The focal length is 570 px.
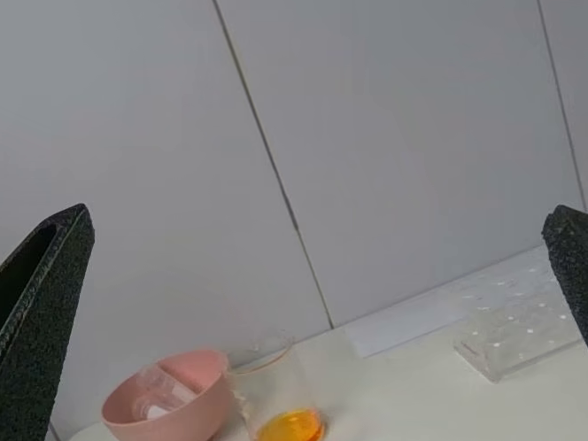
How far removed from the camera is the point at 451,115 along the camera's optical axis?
76.4 cm

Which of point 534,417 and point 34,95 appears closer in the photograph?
point 534,417

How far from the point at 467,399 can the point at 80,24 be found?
1.915 ft

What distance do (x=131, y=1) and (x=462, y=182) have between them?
1.579 feet

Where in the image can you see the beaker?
(279, 408)

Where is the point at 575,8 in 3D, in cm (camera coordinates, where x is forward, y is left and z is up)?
(76.2, -36.5, 27.5)

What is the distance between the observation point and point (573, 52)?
77.4 cm

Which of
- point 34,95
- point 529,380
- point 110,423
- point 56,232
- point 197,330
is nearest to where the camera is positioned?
point 56,232

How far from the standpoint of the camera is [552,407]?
1.593 ft

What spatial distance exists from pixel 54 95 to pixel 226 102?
8.02 inches

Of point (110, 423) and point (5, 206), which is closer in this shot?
point (110, 423)

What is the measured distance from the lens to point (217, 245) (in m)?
0.743

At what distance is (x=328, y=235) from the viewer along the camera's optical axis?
770 millimetres

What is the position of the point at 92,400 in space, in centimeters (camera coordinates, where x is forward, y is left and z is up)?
(75.4, 27.3, -24.4)

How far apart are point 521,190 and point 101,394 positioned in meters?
0.640

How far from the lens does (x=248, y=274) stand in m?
0.759

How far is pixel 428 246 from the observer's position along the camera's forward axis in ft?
2.617

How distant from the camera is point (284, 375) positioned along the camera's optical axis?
0.525m
